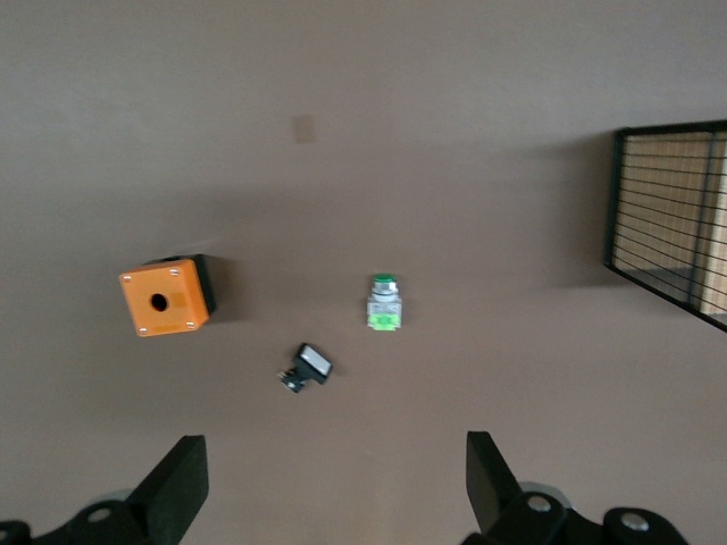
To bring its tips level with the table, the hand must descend 0.38 meters.
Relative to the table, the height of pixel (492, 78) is 0.00 meters.
